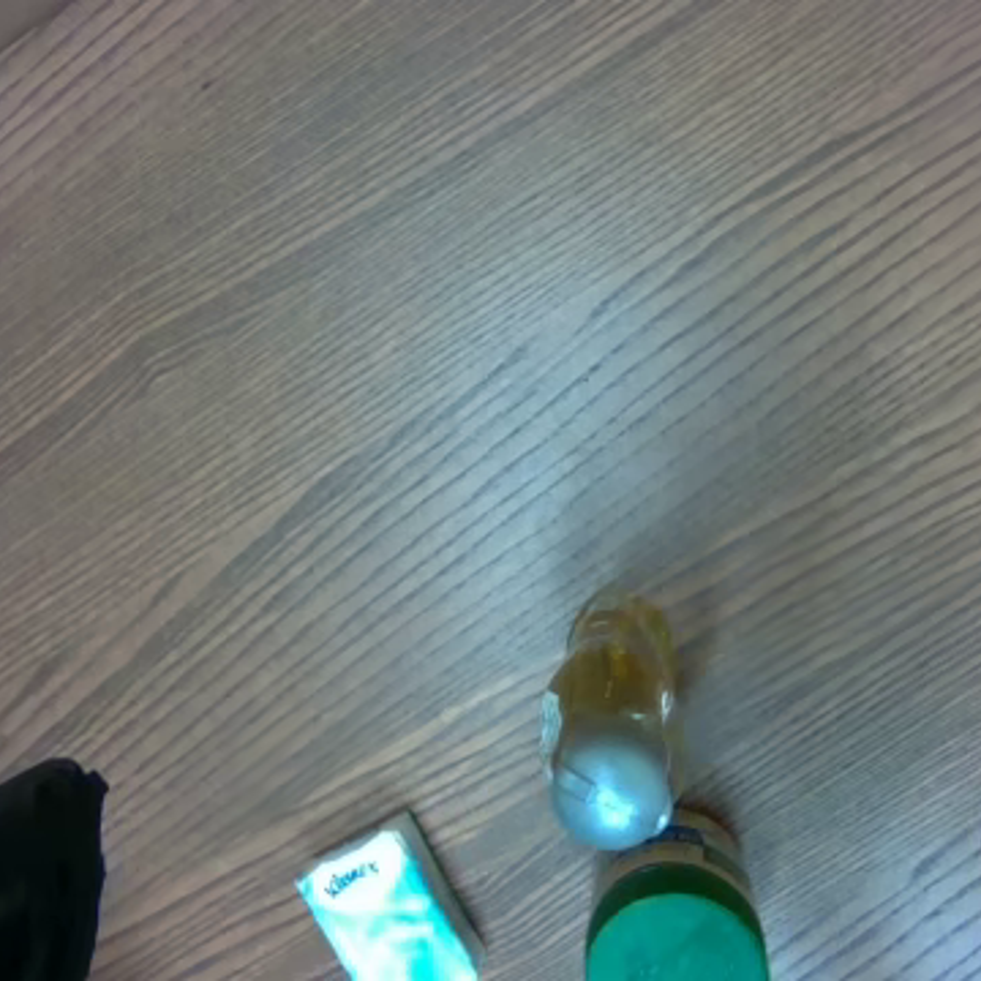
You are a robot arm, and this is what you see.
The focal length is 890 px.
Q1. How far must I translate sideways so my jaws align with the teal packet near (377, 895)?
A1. Just about 8.3 centimeters to the left.

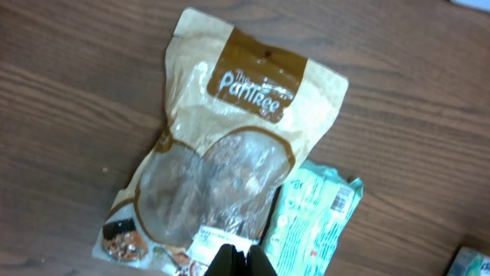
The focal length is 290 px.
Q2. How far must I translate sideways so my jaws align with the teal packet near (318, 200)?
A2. Just about 7.4 centimeters to the right.

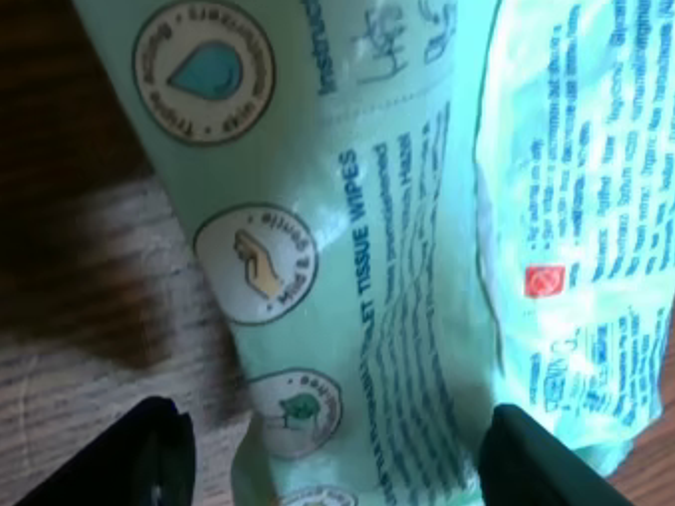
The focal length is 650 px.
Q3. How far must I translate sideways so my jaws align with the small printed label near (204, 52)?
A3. Just about 1.1 centimeters to the left.

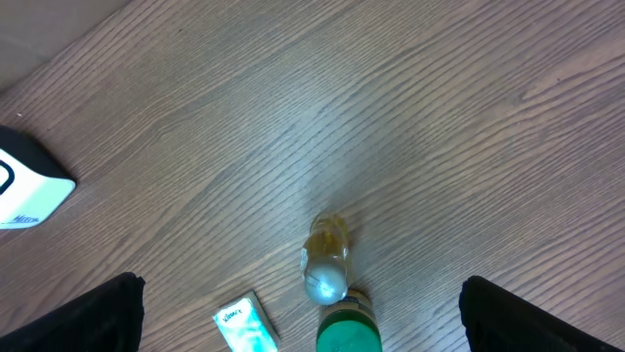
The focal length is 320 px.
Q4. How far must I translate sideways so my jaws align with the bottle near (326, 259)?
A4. Just about 1.2 centimeters to the right.

